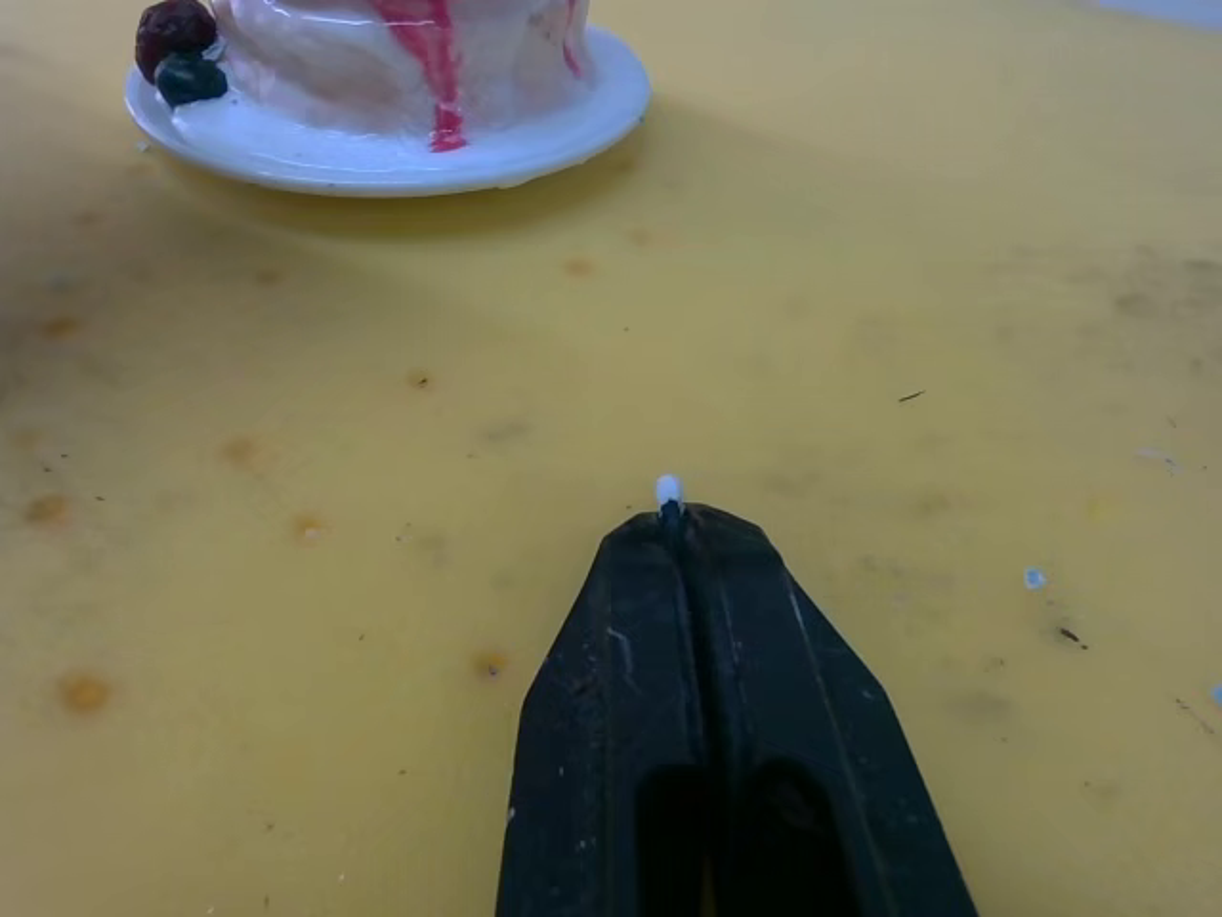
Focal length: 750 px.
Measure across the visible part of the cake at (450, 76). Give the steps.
Actual size ≈ 8.0 cm
Edges: (230, 76), (590, 76)
Size in pixels = 590 - 230 = 360 px
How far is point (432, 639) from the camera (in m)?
0.096
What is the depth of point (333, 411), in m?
0.121
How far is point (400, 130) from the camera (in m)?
0.153
